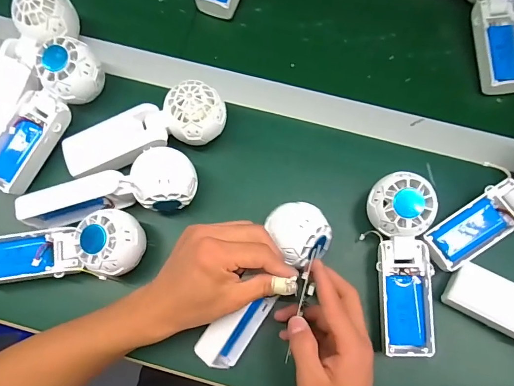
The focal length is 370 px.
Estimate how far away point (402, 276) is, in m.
0.34
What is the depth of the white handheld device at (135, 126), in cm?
38.8
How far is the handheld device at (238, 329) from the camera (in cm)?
35.5
